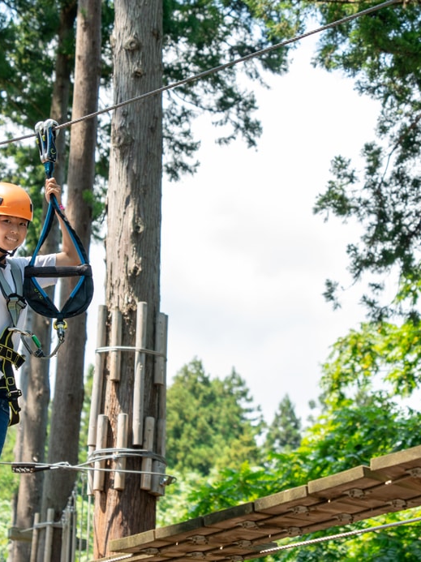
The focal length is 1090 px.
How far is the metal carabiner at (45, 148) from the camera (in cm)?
527.7
